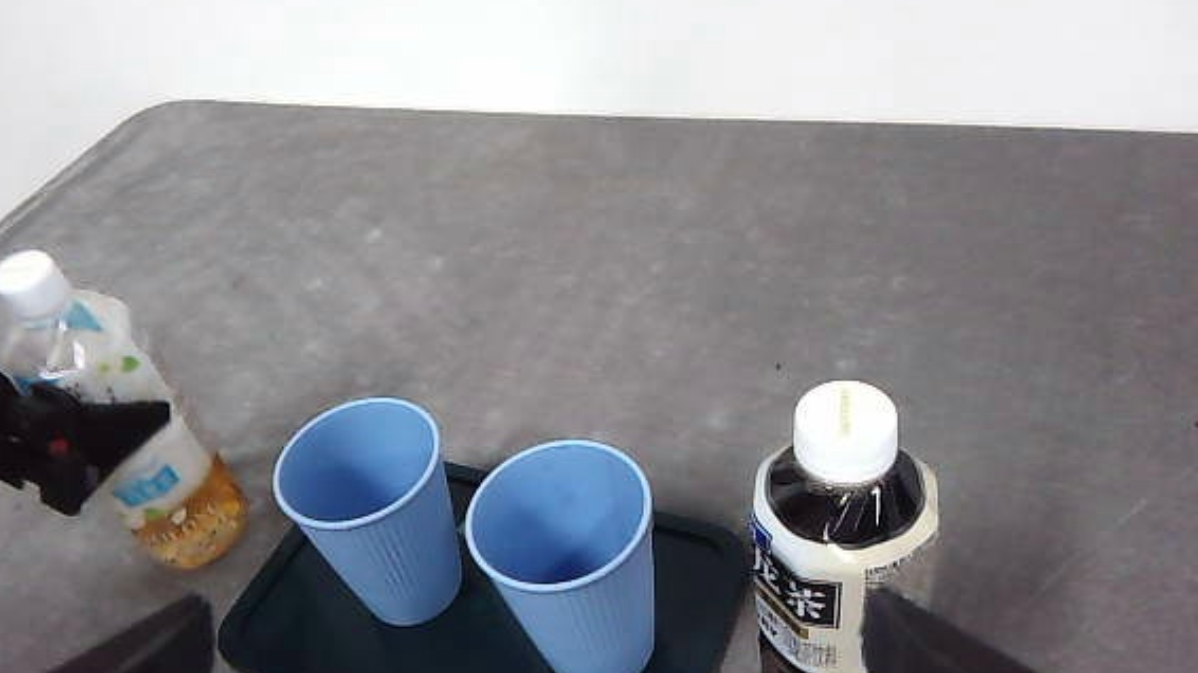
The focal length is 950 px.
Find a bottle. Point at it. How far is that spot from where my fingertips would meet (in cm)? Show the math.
Where the fingertips would meet: pixel (545, 621), depth ≈ 12.3 cm
Bottle: pixel (178, 500), depth ≈ 53.0 cm
Forward = object depth - fingertip depth = 53.0 - 12.3 = 40.7 cm
Right of the fingertips ≈ -19.9 cm
Down from the fingertips ≈ 3.0 cm
Distance = √(forward² + right² + down²) = √(40.7² + (-19.9)² + 3.0²) = 45.4 cm
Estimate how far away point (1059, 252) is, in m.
0.617
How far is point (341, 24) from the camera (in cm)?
89.7
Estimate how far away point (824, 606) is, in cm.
31.8
